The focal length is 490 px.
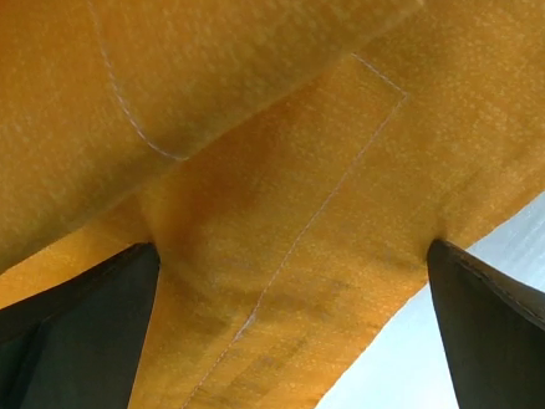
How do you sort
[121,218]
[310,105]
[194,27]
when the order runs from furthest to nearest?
[121,218] → [310,105] → [194,27]

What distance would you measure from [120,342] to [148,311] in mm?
23

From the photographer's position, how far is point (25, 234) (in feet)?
0.33

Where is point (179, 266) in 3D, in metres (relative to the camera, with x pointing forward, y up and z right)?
(0.146, -0.018, -0.028)

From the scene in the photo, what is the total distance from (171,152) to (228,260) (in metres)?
0.06

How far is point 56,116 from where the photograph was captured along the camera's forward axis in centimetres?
9.0

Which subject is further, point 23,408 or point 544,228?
point 544,228

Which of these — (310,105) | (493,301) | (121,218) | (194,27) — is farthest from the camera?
(121,218)

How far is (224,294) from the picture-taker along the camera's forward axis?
14.8 cm

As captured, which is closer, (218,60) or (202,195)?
(218,60)

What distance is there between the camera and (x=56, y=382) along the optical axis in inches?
3.52

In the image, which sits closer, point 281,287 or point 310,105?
point 310,105

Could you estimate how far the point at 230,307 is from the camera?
150 mm

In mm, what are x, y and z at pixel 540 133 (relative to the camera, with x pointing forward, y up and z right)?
(119, 18, 67)

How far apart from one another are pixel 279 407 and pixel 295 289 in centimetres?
5.7

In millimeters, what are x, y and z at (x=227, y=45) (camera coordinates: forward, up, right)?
(74, 24, -7)

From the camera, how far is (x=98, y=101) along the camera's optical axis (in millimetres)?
85

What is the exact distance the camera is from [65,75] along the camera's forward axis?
8.8cm

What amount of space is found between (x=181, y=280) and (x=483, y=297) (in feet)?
0.28

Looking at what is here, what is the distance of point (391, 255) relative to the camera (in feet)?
0.47

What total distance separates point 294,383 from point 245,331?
34 mm

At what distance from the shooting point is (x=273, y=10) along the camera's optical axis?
0.229 ft

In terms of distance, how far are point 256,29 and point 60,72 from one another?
4.0cm
